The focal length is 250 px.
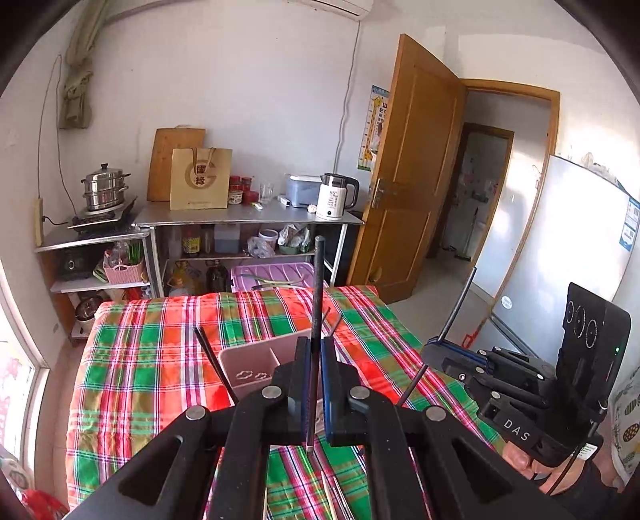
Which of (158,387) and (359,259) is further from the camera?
(359,259)

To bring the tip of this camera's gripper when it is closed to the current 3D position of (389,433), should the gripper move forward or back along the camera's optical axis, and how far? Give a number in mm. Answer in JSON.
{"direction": "back", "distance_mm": 72}

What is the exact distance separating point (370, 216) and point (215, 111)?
1.12 m

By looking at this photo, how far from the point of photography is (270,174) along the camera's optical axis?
142.8cm

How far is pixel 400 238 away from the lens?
1623 millimetres

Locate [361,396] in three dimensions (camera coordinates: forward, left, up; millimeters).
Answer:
(75, -15, -39)

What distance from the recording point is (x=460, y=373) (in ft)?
0.47

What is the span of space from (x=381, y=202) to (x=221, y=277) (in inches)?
43.07

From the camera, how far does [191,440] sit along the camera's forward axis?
5.2cm

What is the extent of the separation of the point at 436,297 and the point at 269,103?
2.22 m

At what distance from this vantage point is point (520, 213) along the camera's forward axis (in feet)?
6.06

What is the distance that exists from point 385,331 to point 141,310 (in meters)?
0.60

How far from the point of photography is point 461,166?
2705mm

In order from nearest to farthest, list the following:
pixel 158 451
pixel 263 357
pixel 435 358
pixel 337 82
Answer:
1. pixel 158 451
2. pixel 435 358
3. pixel 263 357
4. pixel 337 82

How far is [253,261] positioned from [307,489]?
1.41m

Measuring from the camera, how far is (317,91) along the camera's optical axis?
1.23 meters

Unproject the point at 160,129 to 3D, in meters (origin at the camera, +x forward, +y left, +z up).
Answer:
(0.981, 0.885, 0.854)

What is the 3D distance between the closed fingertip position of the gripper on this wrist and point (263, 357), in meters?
0.21

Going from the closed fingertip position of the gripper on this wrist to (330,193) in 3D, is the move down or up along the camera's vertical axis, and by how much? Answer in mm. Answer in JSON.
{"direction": "up", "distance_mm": 474}

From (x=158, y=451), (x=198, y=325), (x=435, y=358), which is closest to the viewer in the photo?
(x=158, y=451)

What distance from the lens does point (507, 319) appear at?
0.82 m

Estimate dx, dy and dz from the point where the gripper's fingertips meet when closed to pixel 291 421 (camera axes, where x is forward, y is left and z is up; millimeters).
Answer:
(-60, 8, -11)

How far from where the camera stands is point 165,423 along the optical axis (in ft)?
0.91

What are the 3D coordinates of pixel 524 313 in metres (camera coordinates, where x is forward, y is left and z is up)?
(0.739, -0.852, -0.138)

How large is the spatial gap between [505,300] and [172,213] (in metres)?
1.57

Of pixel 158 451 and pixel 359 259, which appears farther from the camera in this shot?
pixel 359 259
